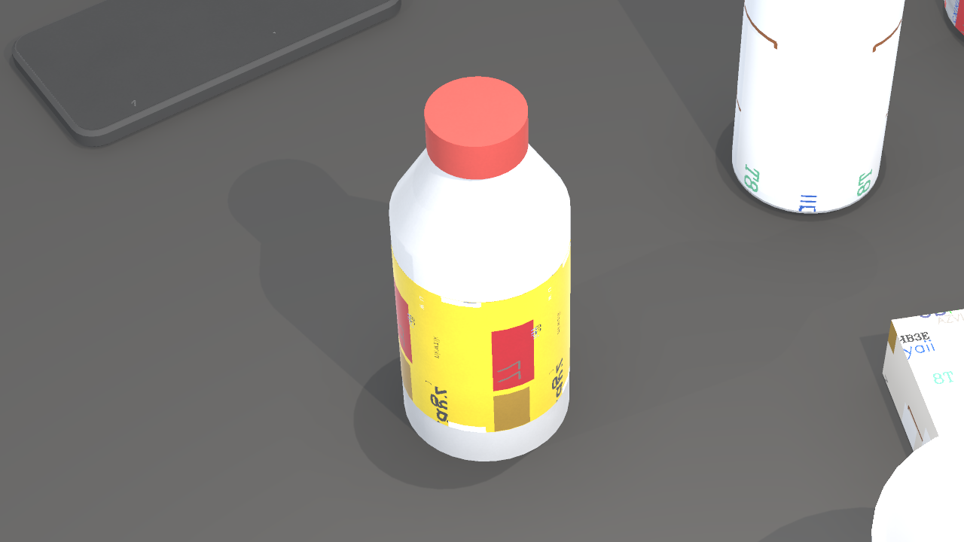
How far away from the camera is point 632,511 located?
0.685m

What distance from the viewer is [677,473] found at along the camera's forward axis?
69.5 cm

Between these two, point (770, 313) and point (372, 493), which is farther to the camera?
point (770, 313)

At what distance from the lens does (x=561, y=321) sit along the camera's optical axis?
26.49 inches

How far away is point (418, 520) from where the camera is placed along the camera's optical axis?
0.685 meters

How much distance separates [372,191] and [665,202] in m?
0.106

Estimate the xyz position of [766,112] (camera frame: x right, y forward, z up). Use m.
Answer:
(0.097, 0.743, 0.054)

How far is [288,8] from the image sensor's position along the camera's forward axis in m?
0.846

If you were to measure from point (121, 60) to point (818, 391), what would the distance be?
297 mm

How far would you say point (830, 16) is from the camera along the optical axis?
2.302 ft

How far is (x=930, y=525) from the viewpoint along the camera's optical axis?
23.04 inches

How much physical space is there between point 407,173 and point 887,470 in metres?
0.183

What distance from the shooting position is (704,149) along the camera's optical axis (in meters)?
0.797

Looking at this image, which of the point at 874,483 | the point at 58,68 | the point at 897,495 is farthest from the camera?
the point at 58,68

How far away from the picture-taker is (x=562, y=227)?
64.6 centimetres

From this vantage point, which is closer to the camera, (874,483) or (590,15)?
(874,483)

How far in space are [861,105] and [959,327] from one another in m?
0.086

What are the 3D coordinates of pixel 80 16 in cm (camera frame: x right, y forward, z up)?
(-15.6, 84.5, 9.9)

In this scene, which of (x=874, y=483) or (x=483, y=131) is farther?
(x=874, y=483)

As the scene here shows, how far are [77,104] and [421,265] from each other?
0.223m

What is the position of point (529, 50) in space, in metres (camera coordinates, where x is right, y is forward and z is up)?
(0.018, 0.838, 0.085)

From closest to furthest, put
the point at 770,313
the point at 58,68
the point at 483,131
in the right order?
the point at 483,131, the point at 770,313, the point at 58,68

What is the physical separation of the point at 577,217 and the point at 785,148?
79 mm
